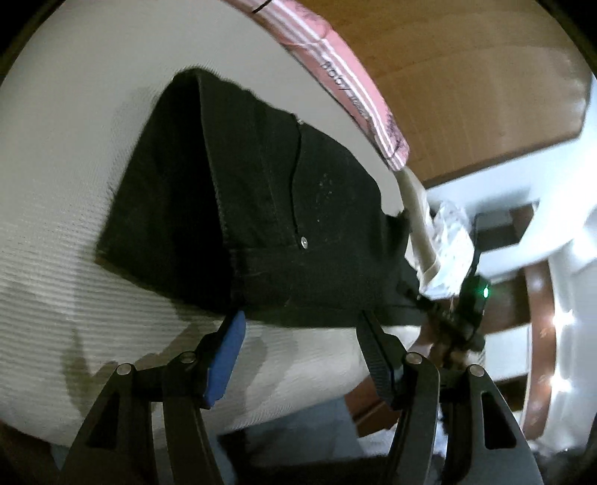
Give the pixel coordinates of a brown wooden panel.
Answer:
[466, 75]

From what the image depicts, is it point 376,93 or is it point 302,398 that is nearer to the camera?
point 302,398

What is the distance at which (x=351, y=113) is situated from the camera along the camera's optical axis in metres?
0.50

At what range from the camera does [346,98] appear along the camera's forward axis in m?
0.45

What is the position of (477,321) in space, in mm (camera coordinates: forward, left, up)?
(265, -273, -106)

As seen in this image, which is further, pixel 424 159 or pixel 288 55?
pixel 424 159

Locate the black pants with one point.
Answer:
[261,209]

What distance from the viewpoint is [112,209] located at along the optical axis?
0.10m

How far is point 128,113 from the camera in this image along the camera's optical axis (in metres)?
0.11

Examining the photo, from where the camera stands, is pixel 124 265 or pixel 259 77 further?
pixel 259 77

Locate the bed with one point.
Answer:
(56, 231)

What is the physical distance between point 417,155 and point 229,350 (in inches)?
39.49

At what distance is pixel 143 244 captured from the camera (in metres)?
0.11

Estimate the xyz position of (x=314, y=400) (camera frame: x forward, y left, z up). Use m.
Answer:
(0.196, -0.015, -0.148)

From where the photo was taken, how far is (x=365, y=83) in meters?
0.43

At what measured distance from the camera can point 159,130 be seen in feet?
0.40

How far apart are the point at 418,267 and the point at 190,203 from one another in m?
1.05

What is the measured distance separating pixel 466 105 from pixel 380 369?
3.071 ft

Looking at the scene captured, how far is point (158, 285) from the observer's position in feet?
0.38

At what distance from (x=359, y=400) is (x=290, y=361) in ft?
4.76
